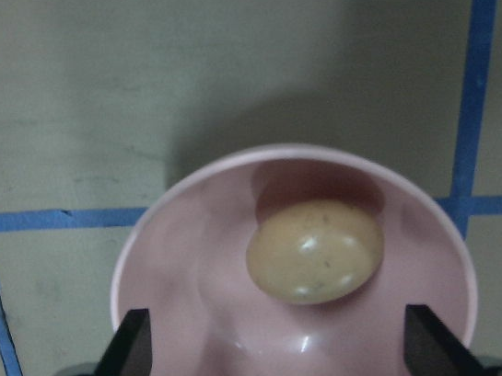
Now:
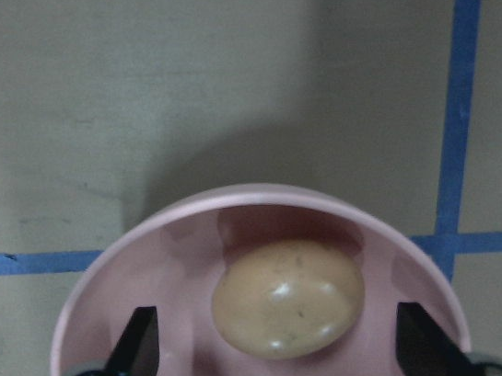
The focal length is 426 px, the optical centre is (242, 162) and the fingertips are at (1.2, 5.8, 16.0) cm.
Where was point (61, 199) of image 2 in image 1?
[110, 161]
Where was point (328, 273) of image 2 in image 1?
[352, 230]
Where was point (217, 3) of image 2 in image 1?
out of view
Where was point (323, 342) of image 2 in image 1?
[346, 289]
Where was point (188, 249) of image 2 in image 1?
[224, 206]
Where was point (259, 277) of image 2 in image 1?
[289, 232]
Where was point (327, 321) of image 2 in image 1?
[350, 271]
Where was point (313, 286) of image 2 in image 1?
[338, 241]
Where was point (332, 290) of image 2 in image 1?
[355, 244]
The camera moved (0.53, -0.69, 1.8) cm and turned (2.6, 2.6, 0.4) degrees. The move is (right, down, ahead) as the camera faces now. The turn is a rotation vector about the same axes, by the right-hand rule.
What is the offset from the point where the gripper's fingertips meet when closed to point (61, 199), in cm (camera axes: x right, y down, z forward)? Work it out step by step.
Match in image 1: (110, 161)
Lens distortion: small
Without the rotation = (110, 161) rotated by (-2.6, -2.6, -0.4) degrees = (88, 181)
Disparity in x = 88 − 61 = 27 px
Pixels from centre = 88 − 242 = -154 px
Depth = (focal length × move right − pixels from centre × move ahead) / disparity = (426 × 0.53 − (-154) × 1.8) / 27 = (225.78 − (-277.2)) / 27 = 502.98 / 27 = 18.6 cm
Right of the camera = (x − centre x) × depth / focal length = (61 − 242) × 18.6 / 426 = -7.9 cm
Down from the camera = (y − centre y) × depth / focal length = (199 − 162) × 18.6 / 426 = 1.6 cm
Offset = (right, down, depth) − fingertips = (-7.9, 1.6, 18.6) − (1.2, 5.8, 16.0) = (-9.1, -4.2, 2.6) cm
Between the fingers? no
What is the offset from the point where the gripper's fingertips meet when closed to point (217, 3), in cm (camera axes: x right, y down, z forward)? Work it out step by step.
Match in image 1: out of view, so can't triangulate
Depth ≈ 15.7 cm
Right of the camera = (x − centre x) × depth / focal length = (217 − 242) × 15.7 / 426 = -0.9 cm
Down from the camera = (y − centre y) × depth / focal length = (3 − 162) × 15.7 / 426 = -5.9 cm
Offset = (right, down, depth) − fingertips = (-0.9, -5.9, 15.7) − (1.2, 5.8, 16.0) = (-2.1, -11.7, -0.3) cm
Between the fingers? no
